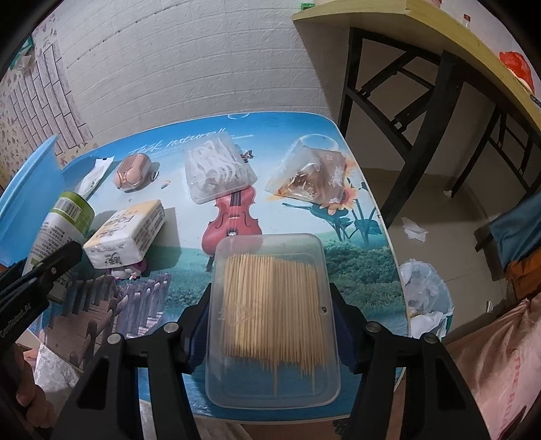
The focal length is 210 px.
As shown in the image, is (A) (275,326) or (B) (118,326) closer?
(A) (275,326)

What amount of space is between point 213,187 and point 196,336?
0.413 feet

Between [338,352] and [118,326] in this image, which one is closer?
[338,352]

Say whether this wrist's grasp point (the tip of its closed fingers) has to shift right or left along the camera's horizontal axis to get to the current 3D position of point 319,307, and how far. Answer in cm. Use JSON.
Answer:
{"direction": "right", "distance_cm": 2.2}

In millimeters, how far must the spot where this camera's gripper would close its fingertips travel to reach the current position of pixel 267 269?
28

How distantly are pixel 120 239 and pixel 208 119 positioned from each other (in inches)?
10.32

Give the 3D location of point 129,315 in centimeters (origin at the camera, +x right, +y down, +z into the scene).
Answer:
(-10.4, 6.1, 11.6)

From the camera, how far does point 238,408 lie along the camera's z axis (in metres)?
0.07

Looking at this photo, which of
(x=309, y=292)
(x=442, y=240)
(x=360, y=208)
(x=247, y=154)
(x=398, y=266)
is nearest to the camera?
(x=309, y=292)

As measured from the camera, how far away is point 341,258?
0.463ft

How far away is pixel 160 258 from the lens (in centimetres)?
14.4

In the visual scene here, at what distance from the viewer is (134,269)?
12.2 cm

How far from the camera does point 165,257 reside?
145mm

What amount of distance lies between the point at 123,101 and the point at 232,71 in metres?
0.45

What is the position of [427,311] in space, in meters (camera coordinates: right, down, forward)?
(0.459, 0.234, 0.448)

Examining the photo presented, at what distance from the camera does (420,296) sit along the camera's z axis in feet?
1.48

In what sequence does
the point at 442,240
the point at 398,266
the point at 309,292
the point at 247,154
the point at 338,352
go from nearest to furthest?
the point at 338,352, the point at 309,292, the point at 398,266, the point at 247,154, the point at 442,240

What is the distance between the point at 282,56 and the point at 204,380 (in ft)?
2.55

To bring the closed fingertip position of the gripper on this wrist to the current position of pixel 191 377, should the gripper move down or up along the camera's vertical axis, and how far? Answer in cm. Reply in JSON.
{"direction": "down", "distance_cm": 5.1}

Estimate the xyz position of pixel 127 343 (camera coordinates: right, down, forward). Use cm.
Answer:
(-6.0, 4.7, 6.2)

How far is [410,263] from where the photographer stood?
0.46 metres

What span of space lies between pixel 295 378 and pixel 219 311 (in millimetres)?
48

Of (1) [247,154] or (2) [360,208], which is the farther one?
(1) [247,154]

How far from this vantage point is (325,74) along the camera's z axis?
1.793 ft

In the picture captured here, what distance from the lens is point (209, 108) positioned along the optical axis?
2.119ft

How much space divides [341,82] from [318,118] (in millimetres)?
499

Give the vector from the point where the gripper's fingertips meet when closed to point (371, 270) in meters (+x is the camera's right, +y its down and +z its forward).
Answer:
(0.070, -0.009, 0.005)
